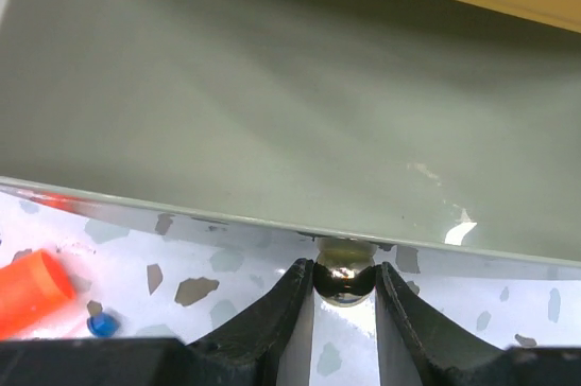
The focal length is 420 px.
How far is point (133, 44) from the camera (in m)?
0.147
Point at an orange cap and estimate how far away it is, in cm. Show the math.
Pixel: (36, 287)
Endpoints: (12, 264), (39, 318)
Size in the image = sqrt((39 - 12)^2 + (318 - 264)^2) = 60 px
Actual size: about 2.6 cm
Distance = focal length * actual size / size in the image = 420 * 2.6 / 60 = 18.2 cm
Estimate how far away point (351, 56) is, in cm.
19.8
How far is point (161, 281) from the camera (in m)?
0.195
